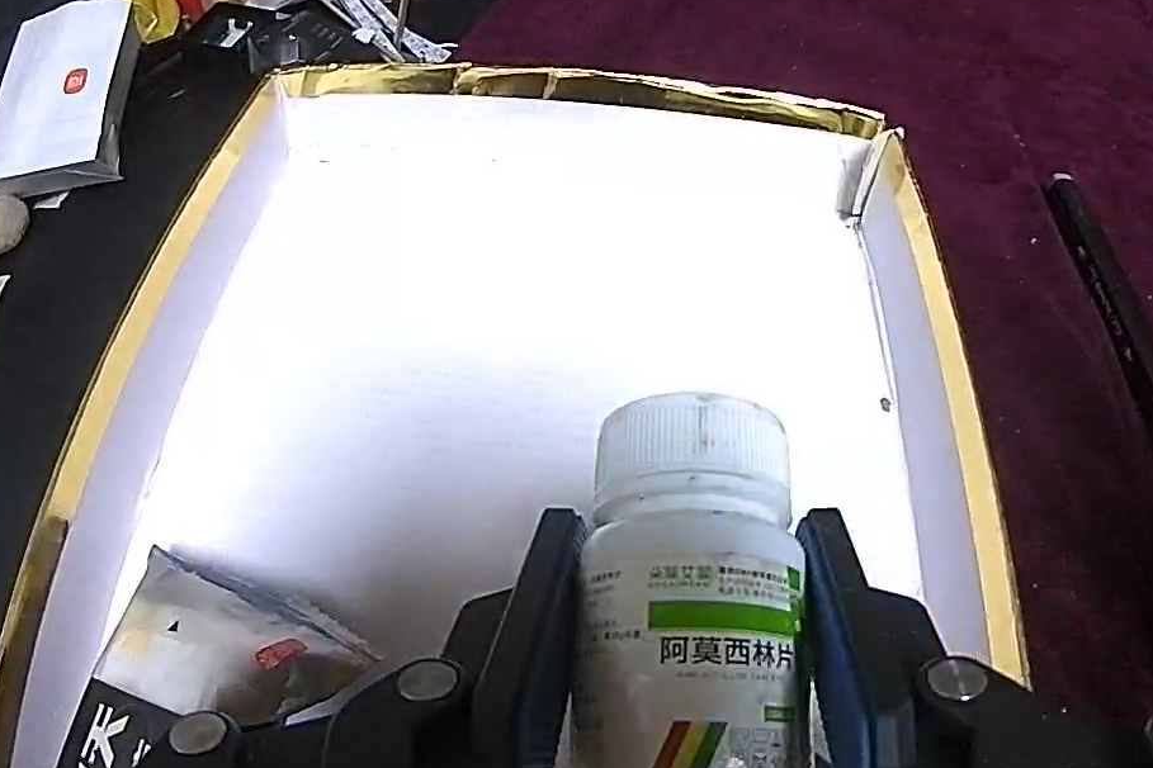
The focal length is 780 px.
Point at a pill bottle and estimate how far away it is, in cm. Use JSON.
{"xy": [691, 684], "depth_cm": 9.0}
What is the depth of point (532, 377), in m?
0.227
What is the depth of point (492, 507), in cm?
20.1
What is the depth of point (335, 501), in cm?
19.3
